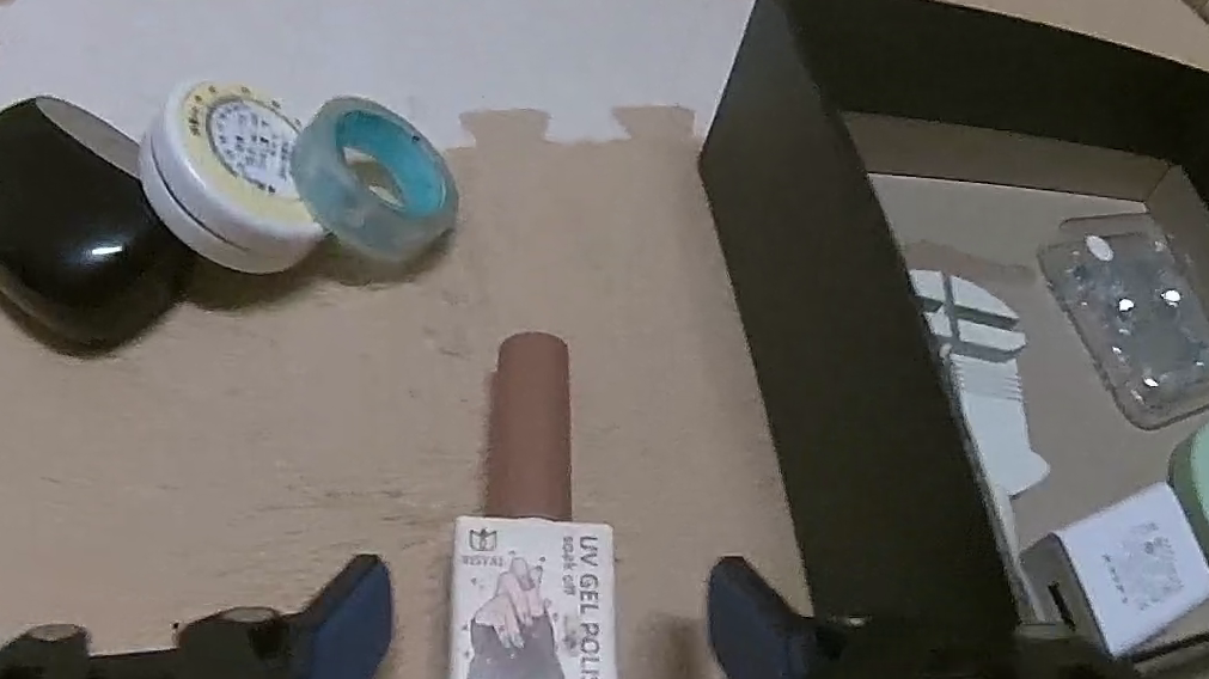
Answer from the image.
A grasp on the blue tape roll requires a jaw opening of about 4.3 cm.
